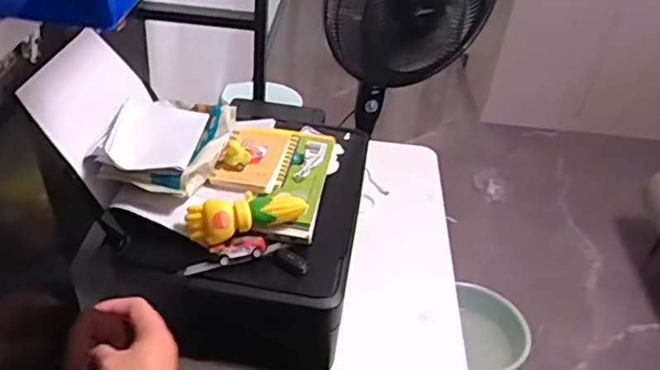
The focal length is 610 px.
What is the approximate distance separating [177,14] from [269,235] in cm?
56.3

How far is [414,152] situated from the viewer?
46.13 inches

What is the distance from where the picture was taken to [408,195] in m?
1.093

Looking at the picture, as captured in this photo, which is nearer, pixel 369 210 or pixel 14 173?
pixel 14 173

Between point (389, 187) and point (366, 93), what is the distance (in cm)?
60.9

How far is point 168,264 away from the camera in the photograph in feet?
2.251

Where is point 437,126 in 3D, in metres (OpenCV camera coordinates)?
(0.483, -0.263, 2.743)

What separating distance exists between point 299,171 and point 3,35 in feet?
1.800

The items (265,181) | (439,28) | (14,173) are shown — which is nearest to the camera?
(14,173)

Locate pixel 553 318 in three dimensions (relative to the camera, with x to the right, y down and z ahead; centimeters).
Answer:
(67.0, 40.0, 182.1)

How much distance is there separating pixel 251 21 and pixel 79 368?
0.708 m

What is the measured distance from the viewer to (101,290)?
2.346ft

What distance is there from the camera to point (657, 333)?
187.8cm

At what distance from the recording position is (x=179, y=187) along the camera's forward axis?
27.64 inches

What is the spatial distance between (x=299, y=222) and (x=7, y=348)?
32.5cm

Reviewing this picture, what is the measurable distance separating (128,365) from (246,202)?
25.5 cm

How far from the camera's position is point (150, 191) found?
706 millimetres

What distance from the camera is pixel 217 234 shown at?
2.245 feet

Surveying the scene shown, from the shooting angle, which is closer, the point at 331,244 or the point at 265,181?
the point at 265,181

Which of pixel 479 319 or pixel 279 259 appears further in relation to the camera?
pixel 479 319

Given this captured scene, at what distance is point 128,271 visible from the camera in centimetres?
70.3

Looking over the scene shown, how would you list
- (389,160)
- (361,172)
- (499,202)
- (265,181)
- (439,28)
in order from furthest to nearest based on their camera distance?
(499,202) > (439,28) > (389,160) > (361,172) > (265,181)

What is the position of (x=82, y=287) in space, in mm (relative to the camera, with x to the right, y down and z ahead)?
(-294, 122, 722)
